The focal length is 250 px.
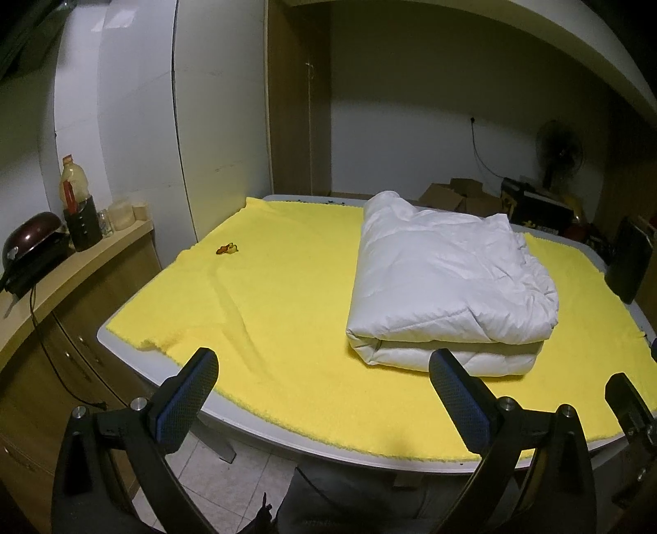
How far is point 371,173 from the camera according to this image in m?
1.942

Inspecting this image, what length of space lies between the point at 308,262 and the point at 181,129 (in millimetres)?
477

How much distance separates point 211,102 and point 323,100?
1235 mm

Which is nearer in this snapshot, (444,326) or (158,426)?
(158,426)

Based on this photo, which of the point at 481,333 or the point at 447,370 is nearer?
the point at 447,370

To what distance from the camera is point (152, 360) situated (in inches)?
12.07

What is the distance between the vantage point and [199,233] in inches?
25.41

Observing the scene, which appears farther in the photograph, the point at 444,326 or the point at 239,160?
the point at 239,160

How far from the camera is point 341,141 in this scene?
1856mm

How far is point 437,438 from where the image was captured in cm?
21.9

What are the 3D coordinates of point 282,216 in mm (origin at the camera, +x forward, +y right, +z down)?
(733, -125, -182)

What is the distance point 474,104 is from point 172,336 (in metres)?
2.213

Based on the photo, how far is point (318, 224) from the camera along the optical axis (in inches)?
26.61

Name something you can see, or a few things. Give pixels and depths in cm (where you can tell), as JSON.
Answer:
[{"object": "bottle", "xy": [74, 187]}, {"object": "white padded garment", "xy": [448, 288], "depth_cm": 26.4}, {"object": "dark pot", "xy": [33, 242]}, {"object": "small orange scrap", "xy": [228, 249], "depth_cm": 56.0}, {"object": "yellow cloth", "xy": [279, 312], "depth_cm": 39.5}, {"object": "wooden counter", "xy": [78, 263]}]

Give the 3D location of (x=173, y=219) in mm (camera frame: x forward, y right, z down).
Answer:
(615, -431, -166)

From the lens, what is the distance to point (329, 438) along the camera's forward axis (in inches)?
9.10

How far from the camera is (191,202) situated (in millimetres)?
590

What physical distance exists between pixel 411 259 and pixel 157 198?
685mm
